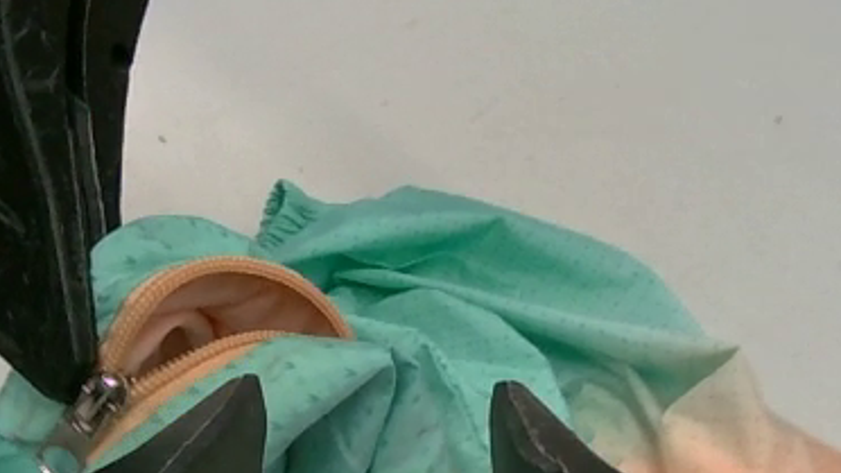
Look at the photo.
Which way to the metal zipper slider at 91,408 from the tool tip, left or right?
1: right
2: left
2
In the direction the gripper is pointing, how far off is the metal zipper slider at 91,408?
1.8 centimetres
